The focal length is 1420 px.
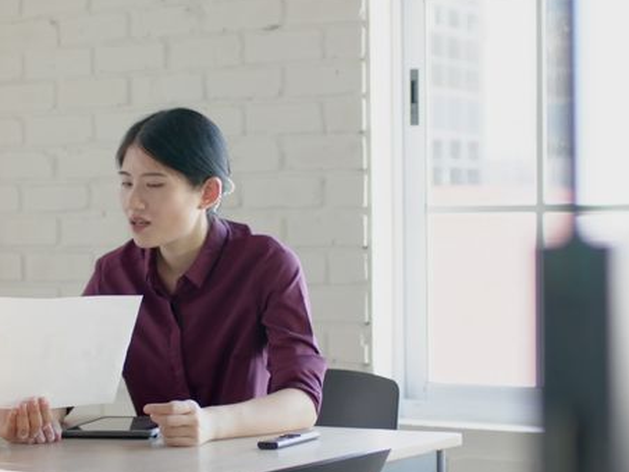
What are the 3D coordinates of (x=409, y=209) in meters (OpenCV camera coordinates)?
(0.23, -0.07, 3.52)

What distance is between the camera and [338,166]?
11.3ft

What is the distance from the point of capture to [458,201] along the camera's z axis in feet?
11.4

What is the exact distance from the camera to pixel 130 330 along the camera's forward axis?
2140mm

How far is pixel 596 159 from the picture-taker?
517 mm

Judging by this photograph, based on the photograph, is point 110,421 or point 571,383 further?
point 110,421

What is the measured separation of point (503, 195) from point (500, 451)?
0.58 m

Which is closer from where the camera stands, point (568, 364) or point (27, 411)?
point (568, 364)

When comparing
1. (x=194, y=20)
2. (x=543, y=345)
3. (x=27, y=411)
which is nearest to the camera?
(x=543, y=345)

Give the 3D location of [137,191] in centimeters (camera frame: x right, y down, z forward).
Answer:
(-32, -8, 253)

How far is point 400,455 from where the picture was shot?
7.22 ft

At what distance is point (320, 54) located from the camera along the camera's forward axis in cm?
345

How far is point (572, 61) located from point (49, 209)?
11.1 ft

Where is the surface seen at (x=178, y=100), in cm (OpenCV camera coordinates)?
(-35, -35, 364)

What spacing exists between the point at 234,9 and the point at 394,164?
0.56m

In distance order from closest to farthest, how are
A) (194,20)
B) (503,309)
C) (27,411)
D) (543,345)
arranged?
(543,345) → (27,411) → (503,309) → (194,20)

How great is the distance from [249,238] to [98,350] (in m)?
0.53

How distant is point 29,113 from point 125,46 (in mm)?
354

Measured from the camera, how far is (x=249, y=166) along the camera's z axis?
3529 mm

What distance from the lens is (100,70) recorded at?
3.73m

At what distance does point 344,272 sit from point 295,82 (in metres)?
0.48

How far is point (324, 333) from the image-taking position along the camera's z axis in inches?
135
